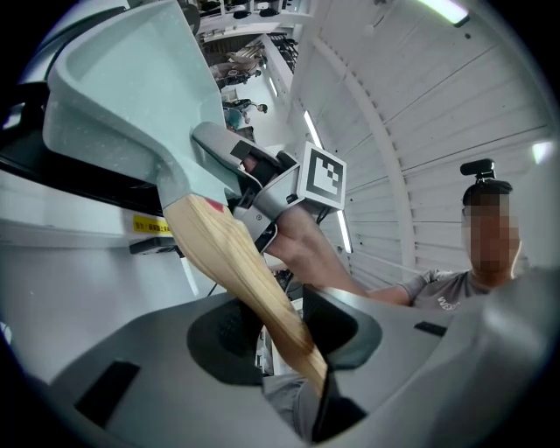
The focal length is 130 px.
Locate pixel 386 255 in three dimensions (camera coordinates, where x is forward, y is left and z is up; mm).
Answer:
(2161, -2054, -639)

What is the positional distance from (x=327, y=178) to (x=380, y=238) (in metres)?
2.865

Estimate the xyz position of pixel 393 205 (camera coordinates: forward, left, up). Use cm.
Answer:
(178.2, -183.3, 30.2)

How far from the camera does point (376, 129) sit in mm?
1462

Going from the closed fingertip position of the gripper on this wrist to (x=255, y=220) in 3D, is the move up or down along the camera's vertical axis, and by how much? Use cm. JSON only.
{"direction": "up", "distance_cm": 5.7}

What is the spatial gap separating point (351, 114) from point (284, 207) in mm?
3044

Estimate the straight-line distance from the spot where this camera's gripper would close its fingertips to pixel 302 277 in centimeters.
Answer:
7.4

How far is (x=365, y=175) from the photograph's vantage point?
221.9 centimetres

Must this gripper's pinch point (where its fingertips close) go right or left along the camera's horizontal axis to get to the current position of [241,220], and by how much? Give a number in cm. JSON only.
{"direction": "left", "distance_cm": 5.1}

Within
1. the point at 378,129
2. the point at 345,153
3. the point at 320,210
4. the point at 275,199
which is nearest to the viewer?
the point at 275,199

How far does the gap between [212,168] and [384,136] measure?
239.4 cm

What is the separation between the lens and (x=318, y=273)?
17.0cm

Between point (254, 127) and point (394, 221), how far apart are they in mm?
5307

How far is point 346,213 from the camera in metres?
3.208

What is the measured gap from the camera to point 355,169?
2.426 meters

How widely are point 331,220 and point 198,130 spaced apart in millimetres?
4322

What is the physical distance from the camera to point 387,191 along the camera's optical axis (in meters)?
1.834

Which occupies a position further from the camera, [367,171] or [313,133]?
[313,133]

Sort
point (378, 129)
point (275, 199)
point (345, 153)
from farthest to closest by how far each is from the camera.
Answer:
1. point (345, 153)
2. point (378, 129)
3. point (275, 199)

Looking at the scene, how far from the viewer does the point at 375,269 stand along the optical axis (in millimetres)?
2539

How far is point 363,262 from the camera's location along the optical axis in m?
2.964

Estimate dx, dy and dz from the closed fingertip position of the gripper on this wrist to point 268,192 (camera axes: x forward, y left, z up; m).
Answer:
(0.016, 0.021, 0.083)

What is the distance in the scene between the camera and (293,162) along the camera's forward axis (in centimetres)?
13.1

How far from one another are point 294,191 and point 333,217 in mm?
4062

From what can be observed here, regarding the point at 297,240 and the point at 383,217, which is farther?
the point at 383,217

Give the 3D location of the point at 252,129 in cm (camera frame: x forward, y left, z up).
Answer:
(426.5, 109.6, 354.3)

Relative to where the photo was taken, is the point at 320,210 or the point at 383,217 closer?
the point at 320,210
